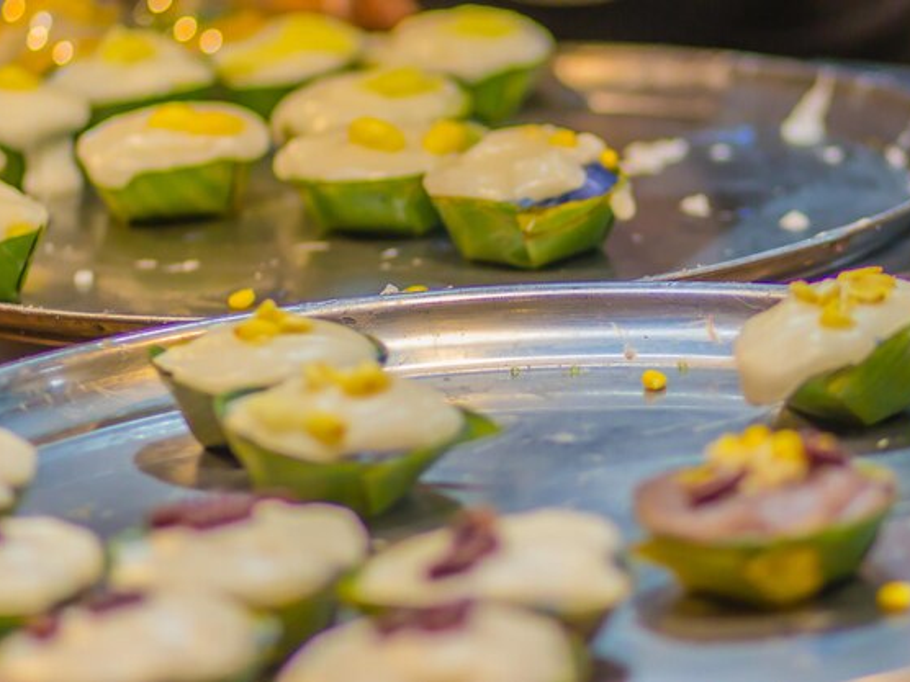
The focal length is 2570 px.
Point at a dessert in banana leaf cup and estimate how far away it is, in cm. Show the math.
Location: (503, 568)
Edges: (346, 581), (617, 565)
Size in the image = √((617 − 346)² + (581 − 565)²) = 271 px
Actual size ≈ 5.9 cm
Distance from the camera = focal length × actual size / size in the image = 2570 × 5.9 / 271 = 56.0 cm
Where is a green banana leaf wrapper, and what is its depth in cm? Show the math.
Location: (347, 475)
Edges: (249, 471), (498, 429)
Size in the image = √((498 − 249)² + (471 − 429)²) = 253 px
Actual size ≈ 6.2 cm
Distance from the camera = focal length × actual size / size in the image = 2570 × 6.2 / 253 = 63.0 cm
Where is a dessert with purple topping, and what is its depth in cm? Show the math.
Location: (766, 517)
Edges: (648, 530), (894, 501)
Size in the image = √((894 − 648)² + (530 − 501)²) = 248 px
Actual size ≈ 5.5 cm
Distance from the camera = focal length × actual size / size in the image = 2570 × 5.5 / 248 = 57.0 cm
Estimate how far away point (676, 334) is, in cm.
73.2
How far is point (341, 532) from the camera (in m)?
0.586
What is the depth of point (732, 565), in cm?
56.4
